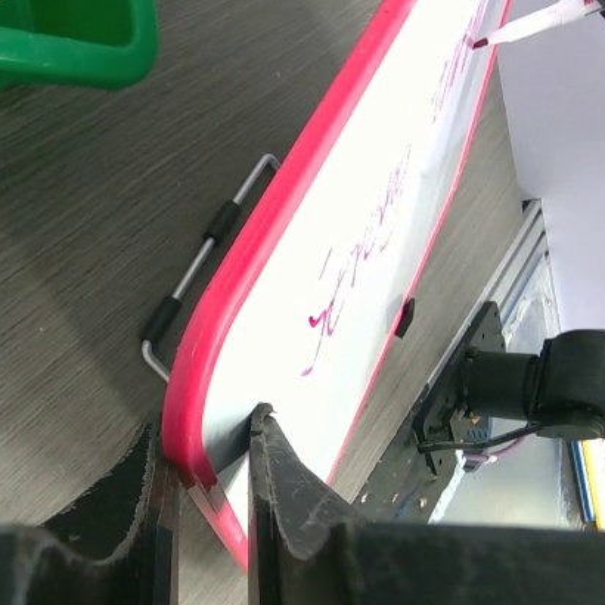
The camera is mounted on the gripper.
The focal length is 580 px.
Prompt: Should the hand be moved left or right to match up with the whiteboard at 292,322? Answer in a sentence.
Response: To bring the tool in line with the whiteboard at 292,322, nudge it right.

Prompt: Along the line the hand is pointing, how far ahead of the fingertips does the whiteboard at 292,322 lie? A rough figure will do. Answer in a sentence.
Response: Along the gripper's pointing direction, the whiteboard at 292,322 lies ahead of the fingertips by 2 centimetres.

